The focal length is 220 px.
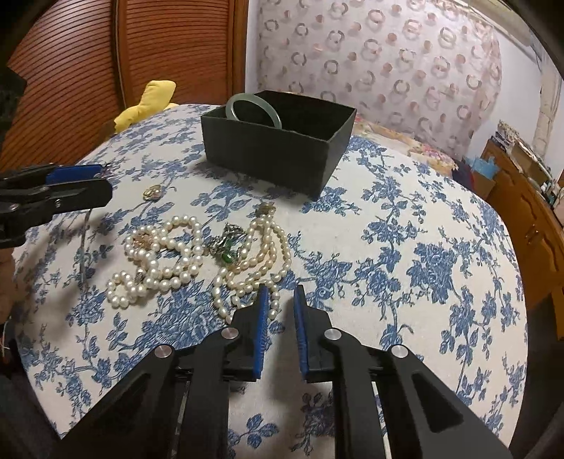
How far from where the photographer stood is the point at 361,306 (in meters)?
0.129

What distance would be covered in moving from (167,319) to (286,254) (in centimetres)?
9.1

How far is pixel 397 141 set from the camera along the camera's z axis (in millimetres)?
1016

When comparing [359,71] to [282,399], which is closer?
[282,399]

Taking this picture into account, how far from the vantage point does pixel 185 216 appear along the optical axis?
162 mm

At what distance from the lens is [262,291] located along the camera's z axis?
0.113 metres

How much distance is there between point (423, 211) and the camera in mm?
194

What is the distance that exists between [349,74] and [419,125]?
0.782 metres

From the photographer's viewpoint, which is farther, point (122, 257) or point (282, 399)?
point (122, 257)

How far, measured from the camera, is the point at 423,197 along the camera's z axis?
21.1 cm

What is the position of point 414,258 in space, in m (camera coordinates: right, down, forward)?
(0.109, 0.017, 0.153)

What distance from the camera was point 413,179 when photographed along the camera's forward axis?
0.233 meters

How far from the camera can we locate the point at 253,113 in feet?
0.818

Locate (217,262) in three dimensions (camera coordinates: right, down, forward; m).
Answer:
(-0.043, 0.017, 0.144)

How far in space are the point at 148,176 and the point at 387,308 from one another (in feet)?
0.858

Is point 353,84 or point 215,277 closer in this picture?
point 215,277

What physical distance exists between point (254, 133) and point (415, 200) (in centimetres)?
18.0
